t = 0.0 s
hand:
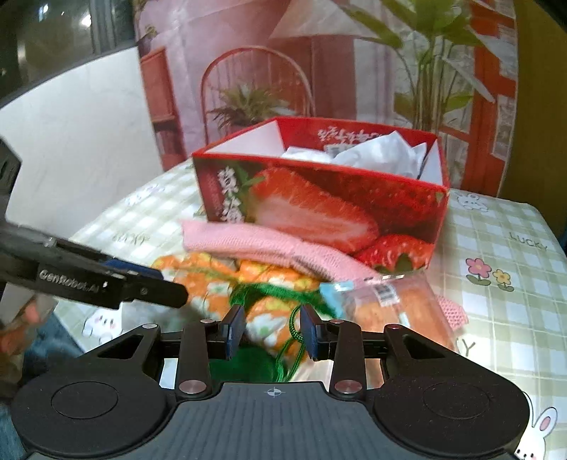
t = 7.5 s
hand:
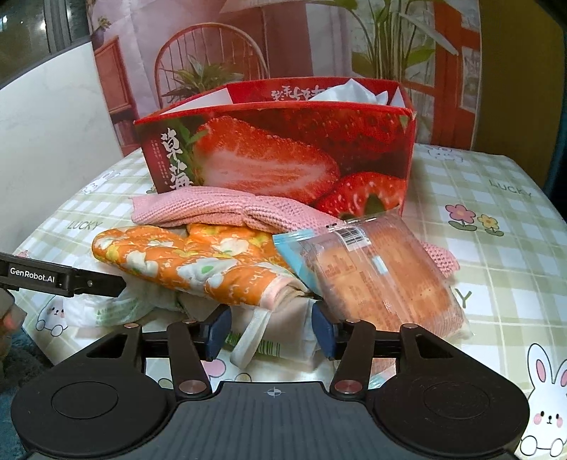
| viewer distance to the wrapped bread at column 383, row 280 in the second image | 15.3 cm. |
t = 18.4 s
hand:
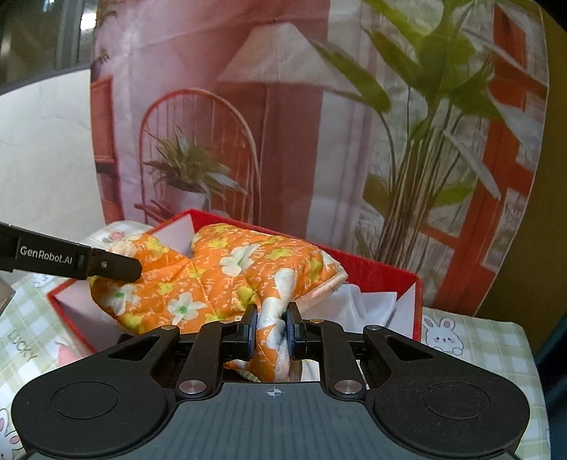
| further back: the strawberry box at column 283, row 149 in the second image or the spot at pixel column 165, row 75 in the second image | The spot at pixel column 165, row 75 in the second image. |
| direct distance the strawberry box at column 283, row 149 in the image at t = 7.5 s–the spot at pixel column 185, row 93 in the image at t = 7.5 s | 68.0 cm. |
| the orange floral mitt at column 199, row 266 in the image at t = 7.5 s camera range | 15.0 cm. |
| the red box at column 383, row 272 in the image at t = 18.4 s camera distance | 26.4 cm. |
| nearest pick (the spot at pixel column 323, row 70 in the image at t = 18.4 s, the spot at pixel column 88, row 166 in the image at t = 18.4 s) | The spot at pixel column 323, row 70 in the image at t = 18.4 s. |
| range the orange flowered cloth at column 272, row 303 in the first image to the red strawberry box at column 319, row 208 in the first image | 11.6 cm. |
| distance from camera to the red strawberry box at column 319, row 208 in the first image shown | 27.9 cm. |
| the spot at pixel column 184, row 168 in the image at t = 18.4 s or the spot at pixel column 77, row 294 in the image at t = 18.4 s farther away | The spot at pixel column 184, row 168 in the image at t = 18.4 s. |
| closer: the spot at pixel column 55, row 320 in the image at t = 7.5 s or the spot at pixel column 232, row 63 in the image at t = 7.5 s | The spot at pixel column 55, row 320 in the image at t = 7.5 s. |
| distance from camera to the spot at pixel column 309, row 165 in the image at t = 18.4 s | 47.1 cm. |
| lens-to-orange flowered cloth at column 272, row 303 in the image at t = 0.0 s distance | 22.6 cm. |
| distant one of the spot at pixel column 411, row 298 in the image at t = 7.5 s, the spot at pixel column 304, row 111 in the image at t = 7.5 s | The spot at pixel column 304, row 111 in the image at t = 7.5 s. |
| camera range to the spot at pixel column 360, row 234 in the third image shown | 48.2 cm. |
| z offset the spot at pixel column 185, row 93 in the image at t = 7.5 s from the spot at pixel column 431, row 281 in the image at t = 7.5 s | 55.3 cm. |
